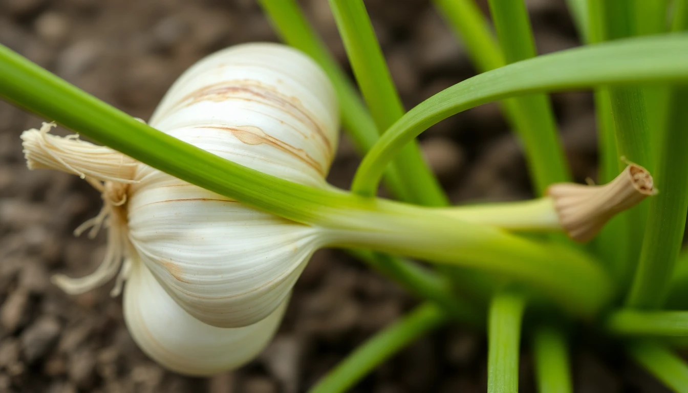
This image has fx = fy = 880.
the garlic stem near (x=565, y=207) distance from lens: 6 inches
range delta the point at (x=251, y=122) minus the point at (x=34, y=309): -2 inches
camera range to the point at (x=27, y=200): 9 inches
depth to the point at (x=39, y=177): 9 inches
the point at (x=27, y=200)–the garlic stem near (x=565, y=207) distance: 6 inches
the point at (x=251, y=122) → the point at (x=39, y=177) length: 4 inches
